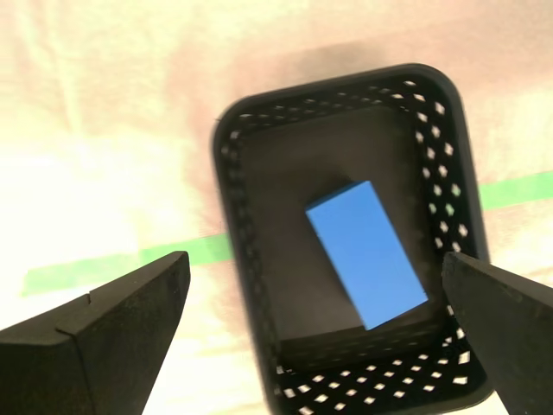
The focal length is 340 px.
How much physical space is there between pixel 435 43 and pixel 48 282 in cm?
32.2

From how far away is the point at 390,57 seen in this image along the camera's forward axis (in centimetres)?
23.3

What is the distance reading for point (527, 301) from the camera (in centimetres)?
7.2

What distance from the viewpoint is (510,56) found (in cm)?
23.3

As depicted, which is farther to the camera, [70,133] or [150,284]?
[70,133]

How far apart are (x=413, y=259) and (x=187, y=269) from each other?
18.3 cm

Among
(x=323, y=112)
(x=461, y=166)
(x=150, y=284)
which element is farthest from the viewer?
(x=323, y=112)

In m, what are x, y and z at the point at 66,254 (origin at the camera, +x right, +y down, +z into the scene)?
(-0.156, 0.031, 0.241)

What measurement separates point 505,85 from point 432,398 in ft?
0.699

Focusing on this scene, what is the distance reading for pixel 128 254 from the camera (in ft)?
0.791

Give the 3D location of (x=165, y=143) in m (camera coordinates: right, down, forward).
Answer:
(-0.083, -0.048, 0.236)

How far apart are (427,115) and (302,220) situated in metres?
0.104

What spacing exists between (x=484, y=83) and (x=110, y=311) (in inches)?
10.47

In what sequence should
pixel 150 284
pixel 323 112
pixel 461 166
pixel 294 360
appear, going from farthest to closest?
1. pixel 294 360
2. pixel 323 112
3. pixel 461 166
4. pixel 150 284

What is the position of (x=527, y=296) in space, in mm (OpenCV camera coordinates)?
(53, 19, 73)

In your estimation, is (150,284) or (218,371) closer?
(150,284)

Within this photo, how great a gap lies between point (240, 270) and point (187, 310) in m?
0.085

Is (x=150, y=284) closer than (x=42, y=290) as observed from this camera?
Yes

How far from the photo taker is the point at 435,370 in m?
0.219

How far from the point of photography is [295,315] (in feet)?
0.799

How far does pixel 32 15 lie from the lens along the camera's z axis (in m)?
0.228

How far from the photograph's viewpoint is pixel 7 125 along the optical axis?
234 millimetres

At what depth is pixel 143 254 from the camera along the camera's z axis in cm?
24.1
